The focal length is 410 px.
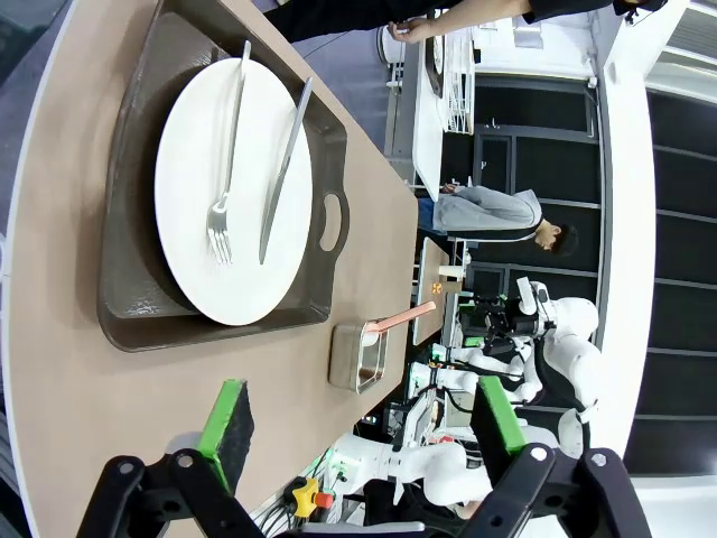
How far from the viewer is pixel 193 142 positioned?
0.300 m

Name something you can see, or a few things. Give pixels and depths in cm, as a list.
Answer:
- table (56, 224): 20.9 cm
- tray (136, 304): 28.1 cm

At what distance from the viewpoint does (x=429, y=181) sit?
1529 mm

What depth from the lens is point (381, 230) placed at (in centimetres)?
90.9

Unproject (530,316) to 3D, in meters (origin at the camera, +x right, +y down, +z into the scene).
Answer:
(0.370, 0.089, 0.815)

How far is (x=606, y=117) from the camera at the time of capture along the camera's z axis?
3.632m

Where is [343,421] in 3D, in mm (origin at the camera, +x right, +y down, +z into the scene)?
(-27, 288, 763)

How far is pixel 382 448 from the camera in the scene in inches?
43.94

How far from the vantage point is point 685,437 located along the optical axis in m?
3.178

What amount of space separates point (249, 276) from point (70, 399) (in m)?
0.219

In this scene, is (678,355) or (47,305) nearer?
(47,305)

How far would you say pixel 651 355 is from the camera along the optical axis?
340.8 cm

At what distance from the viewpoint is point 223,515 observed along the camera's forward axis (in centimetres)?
8.1

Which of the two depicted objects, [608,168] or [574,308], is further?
[608,168]

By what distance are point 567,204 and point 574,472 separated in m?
4.596

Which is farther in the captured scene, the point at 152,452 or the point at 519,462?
the point at 152,452

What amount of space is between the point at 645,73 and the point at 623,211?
1.636 m

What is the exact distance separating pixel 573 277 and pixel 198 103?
4.437 m
